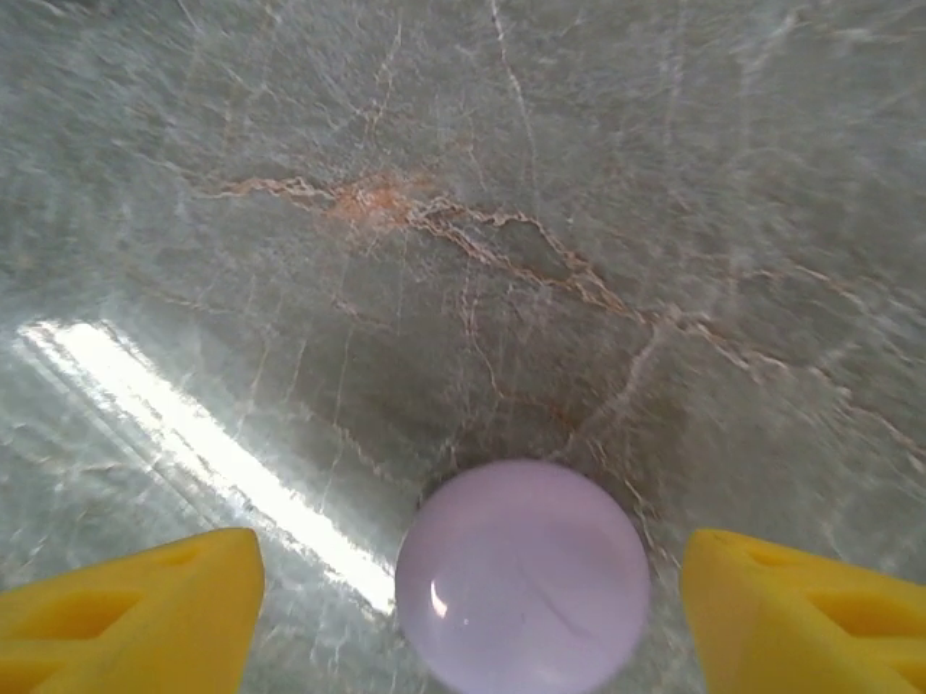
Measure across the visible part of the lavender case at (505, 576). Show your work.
True size ~ 4.8 cm
Endpoints: (395, 576), (648, 576)
Size in the image = 648 - 395 = 253 px
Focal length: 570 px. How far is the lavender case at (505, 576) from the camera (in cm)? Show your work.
Depth = focal length * true size / size in the image = 570 * 4.8 / 253 = 10.8 cm
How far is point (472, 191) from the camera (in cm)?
11.0
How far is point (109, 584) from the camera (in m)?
0.071
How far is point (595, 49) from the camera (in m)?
0.105
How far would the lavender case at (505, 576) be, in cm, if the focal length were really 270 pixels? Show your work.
Depth = focal length * true size / size in the image = 270 * 4.8 / 253 = 5.1 cm
